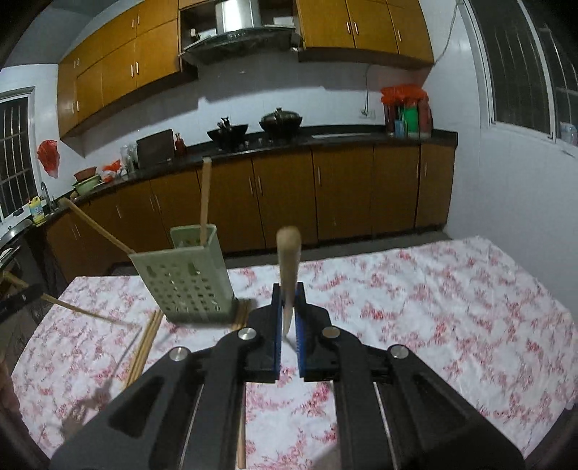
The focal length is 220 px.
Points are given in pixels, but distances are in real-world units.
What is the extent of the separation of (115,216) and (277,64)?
6.096ft

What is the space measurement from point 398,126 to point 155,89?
2.069 metres

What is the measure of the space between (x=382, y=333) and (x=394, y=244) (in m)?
1.462

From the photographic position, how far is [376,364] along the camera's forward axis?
0.200 feet

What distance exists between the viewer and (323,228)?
1.564 metres

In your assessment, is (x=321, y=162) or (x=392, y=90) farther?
(x=392, y=90)

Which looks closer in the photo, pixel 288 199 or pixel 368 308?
pixel 368 308

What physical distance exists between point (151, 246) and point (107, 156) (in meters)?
1.265

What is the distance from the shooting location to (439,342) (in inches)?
9.05

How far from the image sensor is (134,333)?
11.62 inches

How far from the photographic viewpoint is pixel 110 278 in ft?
1.459

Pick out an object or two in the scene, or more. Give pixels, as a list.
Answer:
- wooden-handled utensil (289,253)

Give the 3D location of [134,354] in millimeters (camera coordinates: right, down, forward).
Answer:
(-245, 190, 256)

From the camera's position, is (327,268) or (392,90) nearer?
(327,268)

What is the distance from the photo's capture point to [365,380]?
0.050 meters

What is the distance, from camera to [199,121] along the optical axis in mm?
1668

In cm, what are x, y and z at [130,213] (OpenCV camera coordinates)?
(-123.3, -17.6, 143.0)

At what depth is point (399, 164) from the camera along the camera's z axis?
4.423 ft
